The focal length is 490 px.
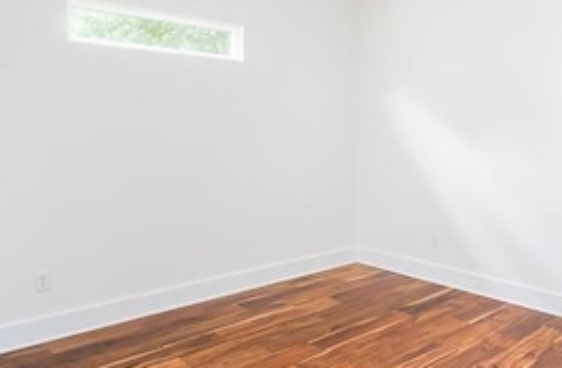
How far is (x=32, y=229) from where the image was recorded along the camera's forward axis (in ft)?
11.6

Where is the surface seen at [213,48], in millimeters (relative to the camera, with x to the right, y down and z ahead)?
(-440, -1065, 4056)

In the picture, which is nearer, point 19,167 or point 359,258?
point 19,167

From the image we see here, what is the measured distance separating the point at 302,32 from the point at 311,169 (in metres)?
1.23

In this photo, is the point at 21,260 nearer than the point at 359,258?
Yes

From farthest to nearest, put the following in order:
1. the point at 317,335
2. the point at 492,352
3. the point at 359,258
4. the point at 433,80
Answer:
the point at 359,258, the point at 433,80, the point at 317,335, the point at 492,352

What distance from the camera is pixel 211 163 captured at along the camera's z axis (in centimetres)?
408

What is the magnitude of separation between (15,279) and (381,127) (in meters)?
2.83

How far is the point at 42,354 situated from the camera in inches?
134

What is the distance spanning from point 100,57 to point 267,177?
1.47 metres

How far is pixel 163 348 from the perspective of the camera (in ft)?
10.8

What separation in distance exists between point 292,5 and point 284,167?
141 cm

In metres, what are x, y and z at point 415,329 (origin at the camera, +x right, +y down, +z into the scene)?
(0.90, 0.94, 3.09)

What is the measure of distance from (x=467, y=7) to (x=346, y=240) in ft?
8.04

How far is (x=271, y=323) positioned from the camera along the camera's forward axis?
3.47m

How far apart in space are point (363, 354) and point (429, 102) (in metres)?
2.17

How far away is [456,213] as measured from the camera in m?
3.77

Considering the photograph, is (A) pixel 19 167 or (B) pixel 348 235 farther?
(B) pixel 348 235

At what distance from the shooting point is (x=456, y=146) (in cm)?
374

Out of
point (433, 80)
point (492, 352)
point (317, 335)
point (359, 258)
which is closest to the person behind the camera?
point (492, 352)

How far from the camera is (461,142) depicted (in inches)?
146

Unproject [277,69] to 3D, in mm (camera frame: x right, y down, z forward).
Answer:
(43, -988, 4303)

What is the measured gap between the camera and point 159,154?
389cm
